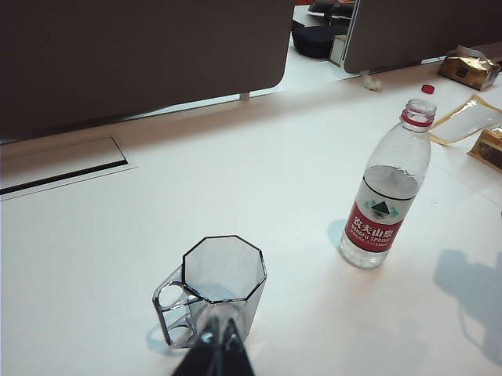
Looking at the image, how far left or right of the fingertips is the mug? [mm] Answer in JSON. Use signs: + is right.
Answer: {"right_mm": -34}
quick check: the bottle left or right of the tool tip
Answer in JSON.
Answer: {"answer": "right"}
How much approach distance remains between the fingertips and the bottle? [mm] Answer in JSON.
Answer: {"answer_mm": 268}
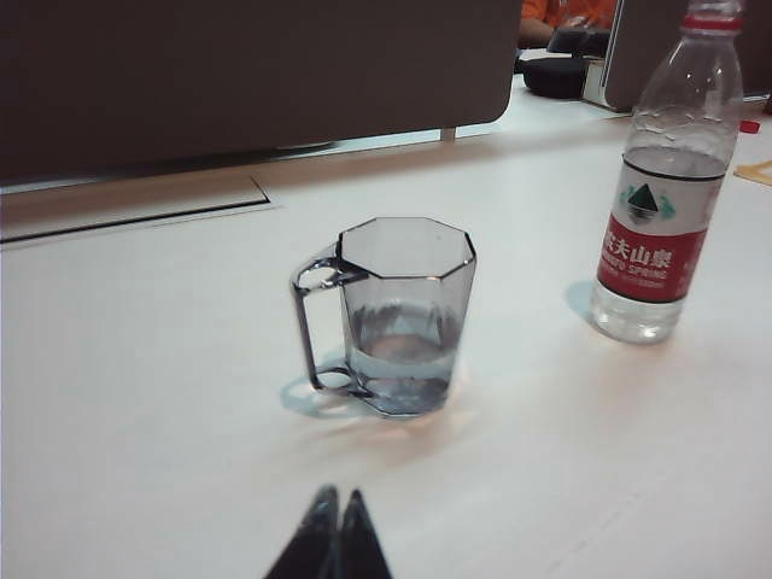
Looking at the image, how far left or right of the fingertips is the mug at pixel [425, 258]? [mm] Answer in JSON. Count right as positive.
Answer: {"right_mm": 25}
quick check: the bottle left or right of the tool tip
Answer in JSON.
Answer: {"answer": "right"}
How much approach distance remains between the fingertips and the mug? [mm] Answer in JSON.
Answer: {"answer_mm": 247}
